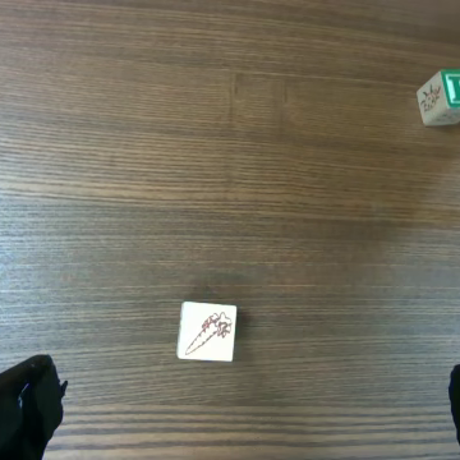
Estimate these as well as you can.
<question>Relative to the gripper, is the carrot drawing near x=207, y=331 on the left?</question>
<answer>yes</answer>
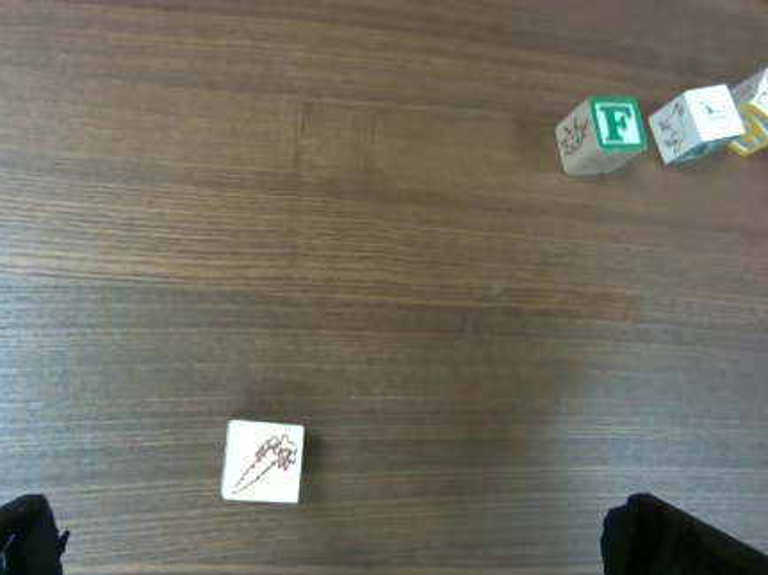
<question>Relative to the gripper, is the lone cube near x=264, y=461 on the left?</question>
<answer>yes</answer>
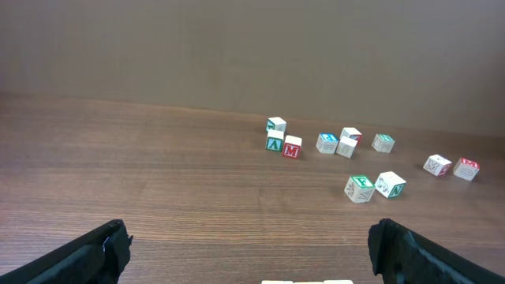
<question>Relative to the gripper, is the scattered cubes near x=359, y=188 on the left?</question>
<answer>no</answer>
